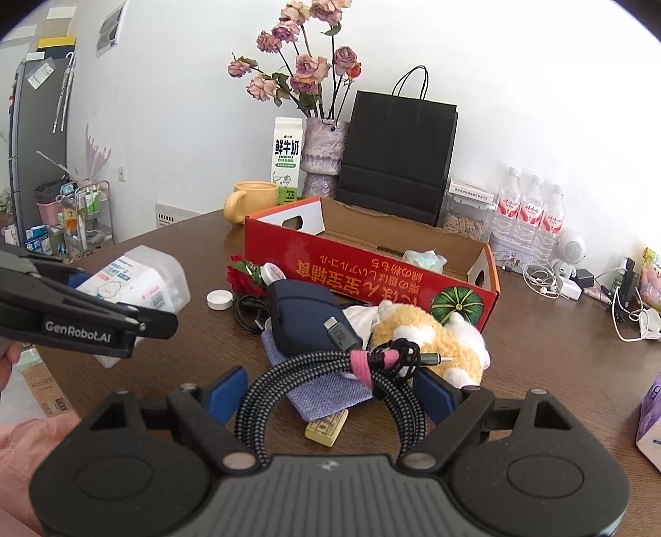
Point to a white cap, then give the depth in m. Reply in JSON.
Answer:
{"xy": [219, 299], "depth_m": 0.331}

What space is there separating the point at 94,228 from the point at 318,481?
220.6 centimetres

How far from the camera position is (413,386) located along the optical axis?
0.125 m

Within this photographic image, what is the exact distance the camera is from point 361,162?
0.694 metres

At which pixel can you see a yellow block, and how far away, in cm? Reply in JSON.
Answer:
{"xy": [326, 427], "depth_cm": 20.1}

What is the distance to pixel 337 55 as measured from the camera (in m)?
0.524

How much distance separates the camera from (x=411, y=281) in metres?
0.331

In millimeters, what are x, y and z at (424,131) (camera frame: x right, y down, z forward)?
(208, -374, 596)

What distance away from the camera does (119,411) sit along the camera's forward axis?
0.229 ft

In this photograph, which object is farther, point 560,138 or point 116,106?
point 116,106

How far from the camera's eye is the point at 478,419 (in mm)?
70

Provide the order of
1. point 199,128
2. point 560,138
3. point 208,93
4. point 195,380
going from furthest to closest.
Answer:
point 199,128 > point 208,93 > point 560,138 > point 195,380

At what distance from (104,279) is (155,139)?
136.3cm

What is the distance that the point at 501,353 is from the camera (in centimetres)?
32.8

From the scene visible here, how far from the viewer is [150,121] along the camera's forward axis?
1091 mm

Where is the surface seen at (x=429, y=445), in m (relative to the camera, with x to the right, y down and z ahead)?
(0.022, 0.033, 0.061)

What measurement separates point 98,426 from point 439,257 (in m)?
0.427

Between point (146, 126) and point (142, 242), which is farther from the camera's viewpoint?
point (146, 126)

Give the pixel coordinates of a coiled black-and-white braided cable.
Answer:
(264, 392)

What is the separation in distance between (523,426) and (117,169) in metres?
1.955
